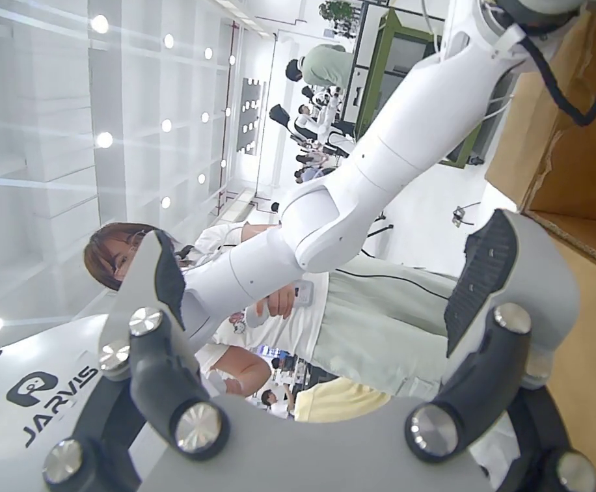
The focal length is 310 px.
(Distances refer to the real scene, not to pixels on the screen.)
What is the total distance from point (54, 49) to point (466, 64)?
499.1 cm

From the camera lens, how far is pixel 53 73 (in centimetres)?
364.2

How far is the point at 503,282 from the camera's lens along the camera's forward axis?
7.6 cm

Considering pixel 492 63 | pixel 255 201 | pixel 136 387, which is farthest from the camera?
pixel 255 201

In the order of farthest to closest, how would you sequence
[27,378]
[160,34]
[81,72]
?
[160,34] > [81,72] > [27,378]

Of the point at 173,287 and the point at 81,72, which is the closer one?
the point at 173,287

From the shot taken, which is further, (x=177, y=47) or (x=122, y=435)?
(x=177, y=47)

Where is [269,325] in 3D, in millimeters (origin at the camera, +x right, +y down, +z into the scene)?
(-75, 200, 818)

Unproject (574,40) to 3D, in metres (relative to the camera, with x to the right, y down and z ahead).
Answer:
(0.258, -0.191, 0.234)

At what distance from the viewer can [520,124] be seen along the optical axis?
30.7 centimetres

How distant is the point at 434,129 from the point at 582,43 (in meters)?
0.155

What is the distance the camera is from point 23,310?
13.483 ft

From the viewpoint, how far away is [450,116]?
10.90 inches

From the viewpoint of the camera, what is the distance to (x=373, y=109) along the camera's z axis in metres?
1.556

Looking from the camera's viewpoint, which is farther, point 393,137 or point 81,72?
point 81,72

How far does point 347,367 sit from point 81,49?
5.042 m

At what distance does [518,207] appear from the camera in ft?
1.009

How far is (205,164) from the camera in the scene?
6.475 m

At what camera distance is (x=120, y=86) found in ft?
14.178

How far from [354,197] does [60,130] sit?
191.99 inches

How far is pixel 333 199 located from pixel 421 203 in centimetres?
240.9

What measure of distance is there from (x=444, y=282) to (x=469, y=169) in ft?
4.518

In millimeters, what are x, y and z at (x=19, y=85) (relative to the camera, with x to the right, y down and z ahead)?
(-3097, -1754, 3376)
